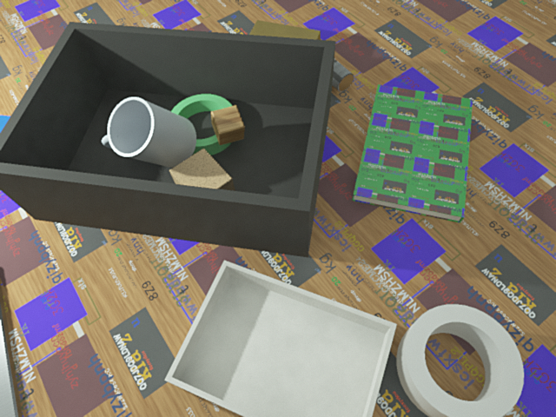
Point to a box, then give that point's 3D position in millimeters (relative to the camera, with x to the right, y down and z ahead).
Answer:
(201,173), at (-102, -47, 565)

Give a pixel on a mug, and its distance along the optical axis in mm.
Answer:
[163, 138], 532 mm

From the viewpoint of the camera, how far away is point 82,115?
64.0 cm

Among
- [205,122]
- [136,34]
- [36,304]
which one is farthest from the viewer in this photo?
[205,122]

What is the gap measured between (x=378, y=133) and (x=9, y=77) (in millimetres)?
631

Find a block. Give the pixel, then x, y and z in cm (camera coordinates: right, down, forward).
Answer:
[228, 125], at (-6.8, -11.2, 57.1)

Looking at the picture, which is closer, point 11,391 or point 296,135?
point 11,391

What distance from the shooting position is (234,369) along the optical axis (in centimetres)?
47.1

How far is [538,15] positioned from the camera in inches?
29.15

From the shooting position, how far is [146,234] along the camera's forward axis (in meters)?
0.560

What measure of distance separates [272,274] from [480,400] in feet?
0.841

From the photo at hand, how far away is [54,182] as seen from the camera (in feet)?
1.550

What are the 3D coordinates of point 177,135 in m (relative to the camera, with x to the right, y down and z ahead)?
(-0.132, -0.096, 0.554)

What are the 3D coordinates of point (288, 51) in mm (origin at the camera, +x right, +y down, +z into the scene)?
(15, -211, 568)

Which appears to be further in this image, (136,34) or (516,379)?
(136,34)

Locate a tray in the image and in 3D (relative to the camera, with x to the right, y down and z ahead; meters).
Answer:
(281, 350), at (0.004, 0.161, 0.478)

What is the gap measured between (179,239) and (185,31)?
28.5 cm

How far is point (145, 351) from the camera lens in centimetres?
48.8

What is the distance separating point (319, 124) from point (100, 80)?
39.5 centimetres

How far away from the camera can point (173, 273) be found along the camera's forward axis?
1.754 ft

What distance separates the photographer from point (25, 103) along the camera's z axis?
52.8 centimetres
